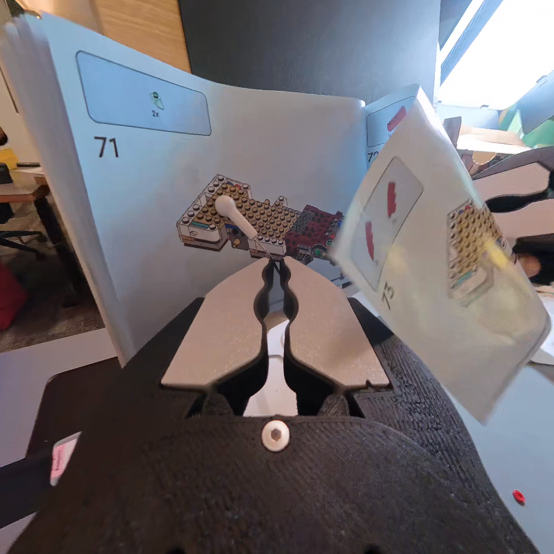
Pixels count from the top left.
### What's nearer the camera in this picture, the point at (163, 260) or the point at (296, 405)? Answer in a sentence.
Between the point at (163, 260) and the point at (296, 405), the one more in the foreground is the point at (163, 260).

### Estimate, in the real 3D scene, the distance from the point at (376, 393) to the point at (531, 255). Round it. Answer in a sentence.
The direct distance between the point at (376, 393) and the point at (531, 255) works out to 17 cm.

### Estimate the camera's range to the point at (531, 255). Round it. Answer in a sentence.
The image puts the point at (531, 255) at a depth of 15 cm.

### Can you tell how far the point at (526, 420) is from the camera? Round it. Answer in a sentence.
Looking through the camera, the point at (526, 420) is about 28 cm away.

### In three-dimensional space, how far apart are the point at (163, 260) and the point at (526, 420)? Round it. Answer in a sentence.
A string stretched from the point at (163, 260) to the point at (526, 420) would measure 43 cm.

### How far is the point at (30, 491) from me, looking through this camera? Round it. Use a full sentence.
The distance between the camera and the point at (30, 491) comes out to 19 cm.

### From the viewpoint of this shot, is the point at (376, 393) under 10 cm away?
yes

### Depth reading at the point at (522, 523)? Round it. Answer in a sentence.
The image puts the point at (522, 523) at a depth of 20 cm.

